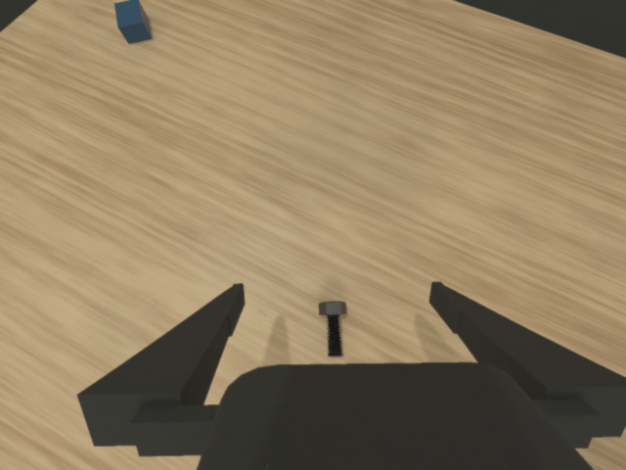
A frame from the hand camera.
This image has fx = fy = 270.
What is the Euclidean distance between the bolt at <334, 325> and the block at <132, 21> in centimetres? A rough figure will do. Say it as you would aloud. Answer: Thirty-seven centimetres
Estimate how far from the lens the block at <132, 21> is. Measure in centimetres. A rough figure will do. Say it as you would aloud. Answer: Twenty-nine centimetres
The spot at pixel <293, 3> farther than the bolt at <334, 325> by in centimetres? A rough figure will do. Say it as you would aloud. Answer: Twelve centimetres
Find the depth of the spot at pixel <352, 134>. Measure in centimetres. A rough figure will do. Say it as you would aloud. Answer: Twenty-seven centimetres
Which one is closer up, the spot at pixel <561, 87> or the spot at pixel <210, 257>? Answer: The spot at pixel <210, 257>
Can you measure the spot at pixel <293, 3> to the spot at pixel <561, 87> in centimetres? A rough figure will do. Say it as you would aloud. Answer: Thirty-one centimetres
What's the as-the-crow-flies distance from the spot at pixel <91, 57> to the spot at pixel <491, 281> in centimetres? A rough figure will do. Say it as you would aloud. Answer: Forty-six centimetres
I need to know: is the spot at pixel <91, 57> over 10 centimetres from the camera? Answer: Yes
